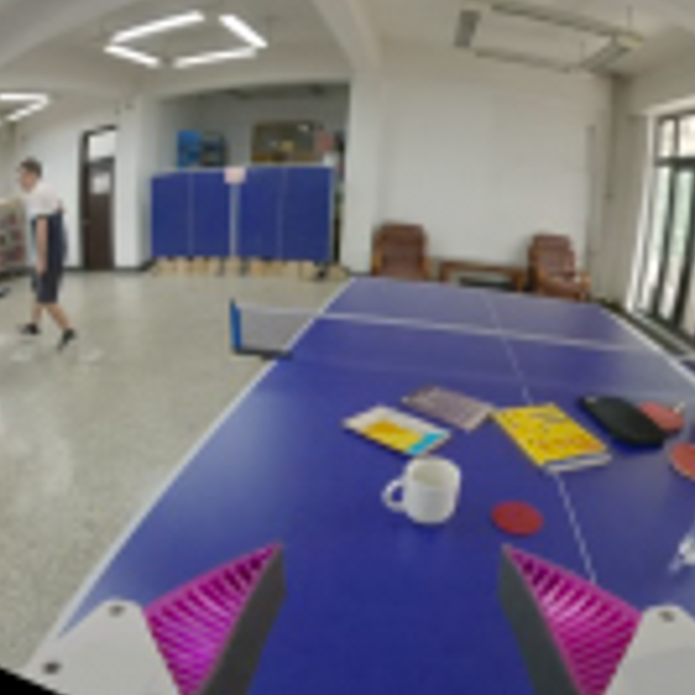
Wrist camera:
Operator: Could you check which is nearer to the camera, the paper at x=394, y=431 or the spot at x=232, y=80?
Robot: the paper at x=394, y=431
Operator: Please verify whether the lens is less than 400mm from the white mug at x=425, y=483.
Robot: nope
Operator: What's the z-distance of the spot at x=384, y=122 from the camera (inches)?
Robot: about 230.4in
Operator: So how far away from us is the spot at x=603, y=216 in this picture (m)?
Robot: about 5.683m
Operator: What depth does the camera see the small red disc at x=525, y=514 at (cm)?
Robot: about 72.6cm
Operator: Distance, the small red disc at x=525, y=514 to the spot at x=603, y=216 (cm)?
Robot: about 638.5cm
